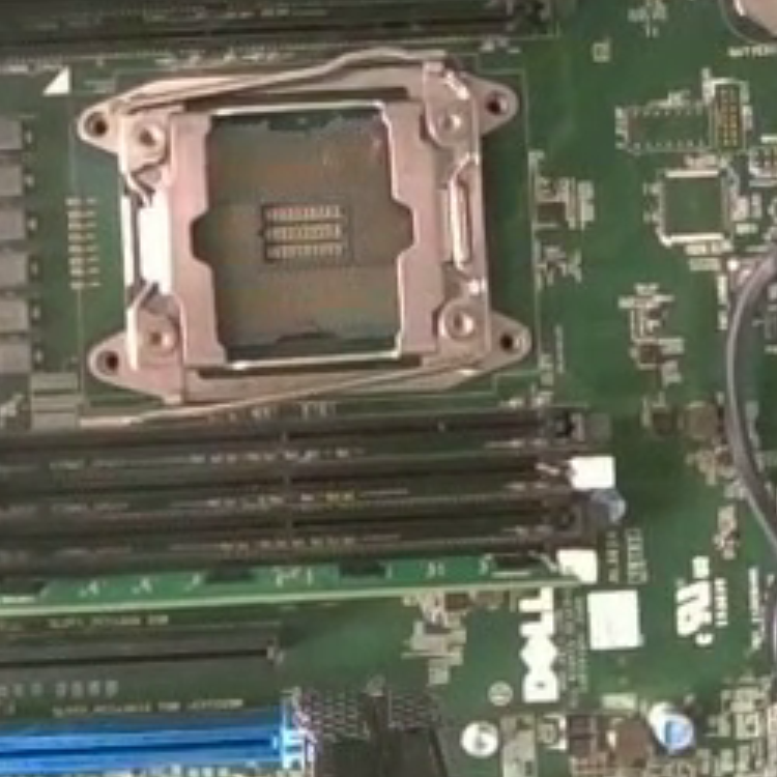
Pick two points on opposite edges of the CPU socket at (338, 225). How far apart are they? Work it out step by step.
Physical size ≈ 8.3 cm
Edges: (127, 239), (483, 216)
Apparent size = √((483 - 127)² + (239 - 216)²) = 357 px
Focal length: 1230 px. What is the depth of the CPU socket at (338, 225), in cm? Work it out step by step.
Distance from the camera = focal length · physical size / apparent size = 1230 · 8.3 / 357 = 28.6 cm
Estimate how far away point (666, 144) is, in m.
0.292
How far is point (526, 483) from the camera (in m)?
0.284
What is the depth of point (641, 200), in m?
0.291
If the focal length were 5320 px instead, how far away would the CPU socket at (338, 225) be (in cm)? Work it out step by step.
Distance from the camera = focal length · physical size / apparent size = 5320 · 8.3 / 357 = 123.7 cm
